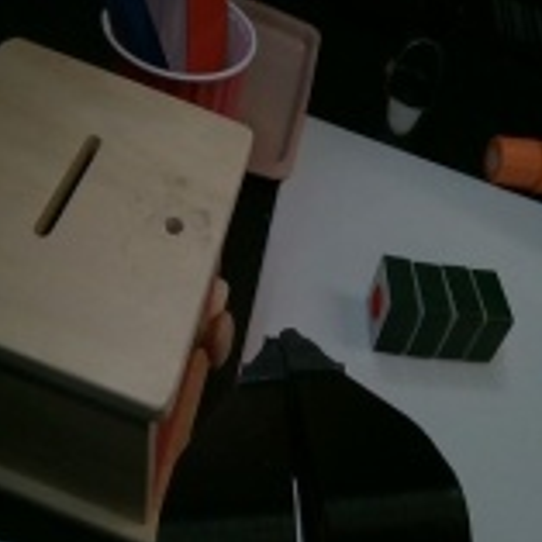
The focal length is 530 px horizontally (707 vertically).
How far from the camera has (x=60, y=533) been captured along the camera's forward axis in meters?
0.283

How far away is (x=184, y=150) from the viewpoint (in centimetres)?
28.3

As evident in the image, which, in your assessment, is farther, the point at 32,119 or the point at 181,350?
the point at 32,119

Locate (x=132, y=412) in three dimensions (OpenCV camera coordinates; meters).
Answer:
(-0.053, 0.041, 0.205)

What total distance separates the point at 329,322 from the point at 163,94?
0.546 feet

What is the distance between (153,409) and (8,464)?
13.0cm

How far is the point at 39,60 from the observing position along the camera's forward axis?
305 millimetres

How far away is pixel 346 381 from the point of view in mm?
106

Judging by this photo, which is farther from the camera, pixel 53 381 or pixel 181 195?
pixel 181 195

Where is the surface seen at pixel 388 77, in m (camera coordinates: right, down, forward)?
(0.122, -0.150, 0.553)

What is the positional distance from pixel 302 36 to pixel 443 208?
0.750 feet

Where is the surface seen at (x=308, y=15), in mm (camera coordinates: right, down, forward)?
(45, -228, 635)

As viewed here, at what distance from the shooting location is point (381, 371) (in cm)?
37.0

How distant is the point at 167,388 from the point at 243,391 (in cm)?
10.4

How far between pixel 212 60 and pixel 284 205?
11.8 centimetres

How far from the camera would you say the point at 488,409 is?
0.370m

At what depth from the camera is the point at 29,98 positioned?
0.935ft

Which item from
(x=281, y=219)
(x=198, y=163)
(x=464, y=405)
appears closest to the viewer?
(x=198, y=163)

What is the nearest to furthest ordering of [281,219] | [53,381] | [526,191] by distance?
[53,381] → [281,219] → [526,191]

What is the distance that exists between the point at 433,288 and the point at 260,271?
0.125m

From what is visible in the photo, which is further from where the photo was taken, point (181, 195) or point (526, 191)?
point (526, 191)

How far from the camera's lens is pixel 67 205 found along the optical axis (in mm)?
250

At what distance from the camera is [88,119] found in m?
0.284
